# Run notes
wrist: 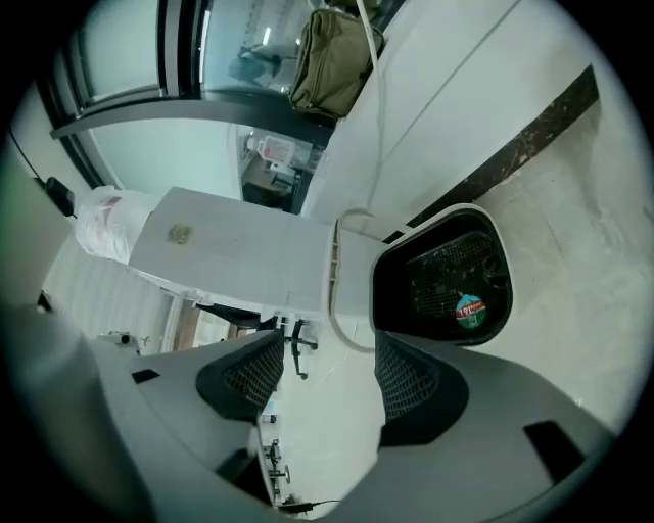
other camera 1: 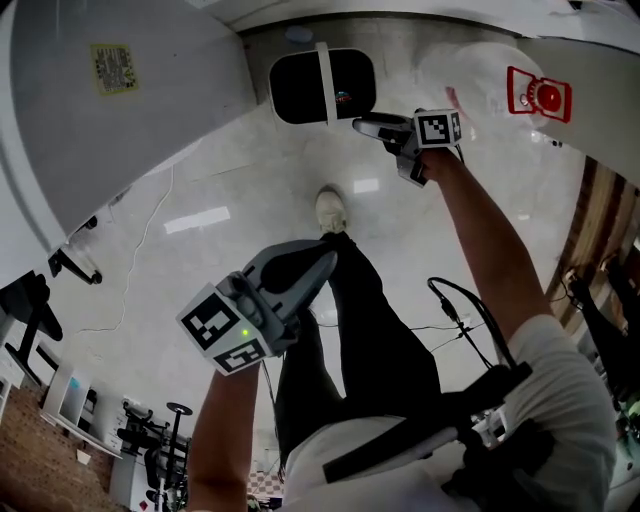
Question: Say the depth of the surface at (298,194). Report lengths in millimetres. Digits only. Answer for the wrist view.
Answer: 777

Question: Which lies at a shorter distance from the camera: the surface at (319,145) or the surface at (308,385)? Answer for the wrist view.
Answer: surface at (319,145)

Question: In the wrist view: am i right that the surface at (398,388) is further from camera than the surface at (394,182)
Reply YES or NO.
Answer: NO

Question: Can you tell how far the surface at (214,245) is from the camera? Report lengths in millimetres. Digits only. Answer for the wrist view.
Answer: 335

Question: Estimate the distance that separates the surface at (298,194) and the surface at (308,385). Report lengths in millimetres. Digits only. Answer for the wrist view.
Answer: 1462

